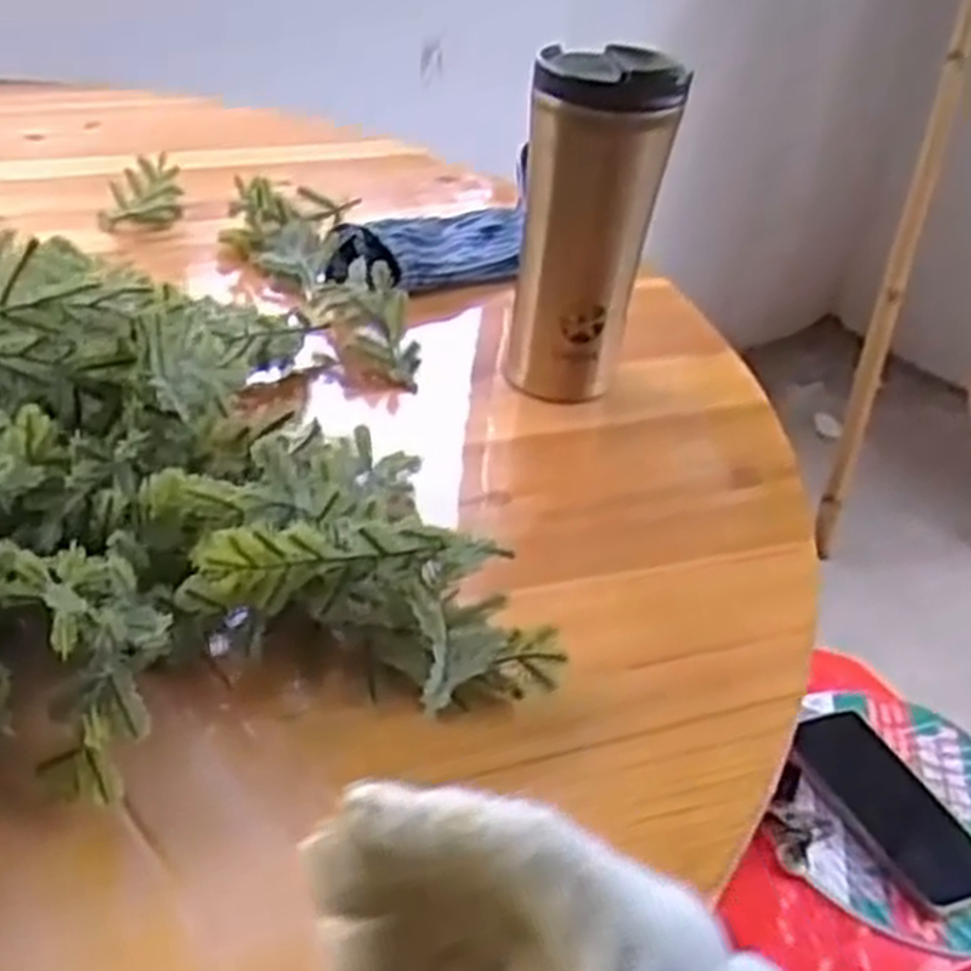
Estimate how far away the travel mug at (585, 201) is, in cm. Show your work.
Edge pixels: (612, 45), (574, 403)
Physical span ≈ 20.8 cm
Span in pixels = √((612 - 574)² + (403 - 45)²) = 360 px
Focal length ≈ 1120 px
Depth = focal length × physical span / span in pixels = 1120 × 20.8 / 360 = 64.7 cm
